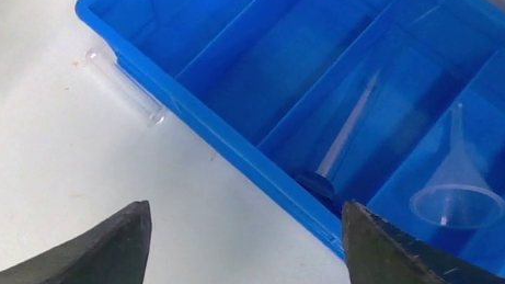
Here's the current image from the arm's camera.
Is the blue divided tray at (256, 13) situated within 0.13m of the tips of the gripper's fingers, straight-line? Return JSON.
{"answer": false}
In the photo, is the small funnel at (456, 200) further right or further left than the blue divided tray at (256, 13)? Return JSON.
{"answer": "right"}
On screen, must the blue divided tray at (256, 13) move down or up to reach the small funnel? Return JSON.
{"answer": "down"}
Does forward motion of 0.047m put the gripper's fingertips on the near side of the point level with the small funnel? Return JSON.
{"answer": true}
